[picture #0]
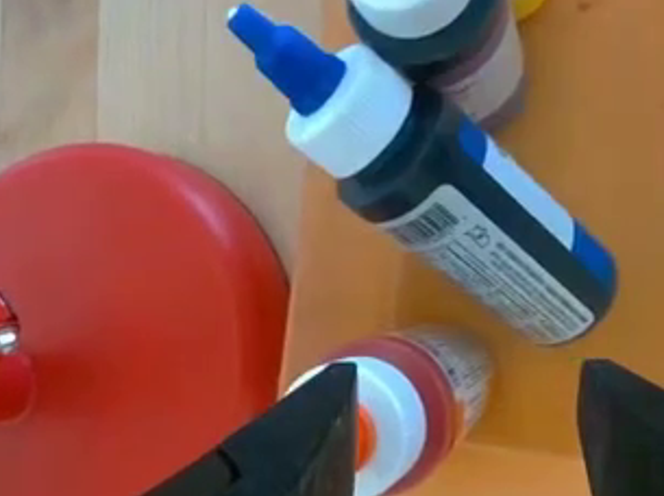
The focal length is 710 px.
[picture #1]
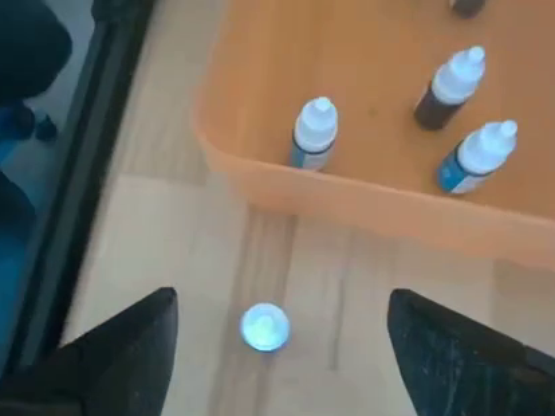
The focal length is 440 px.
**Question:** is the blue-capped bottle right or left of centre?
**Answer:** right

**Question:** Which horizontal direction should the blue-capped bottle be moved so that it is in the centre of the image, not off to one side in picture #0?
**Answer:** left

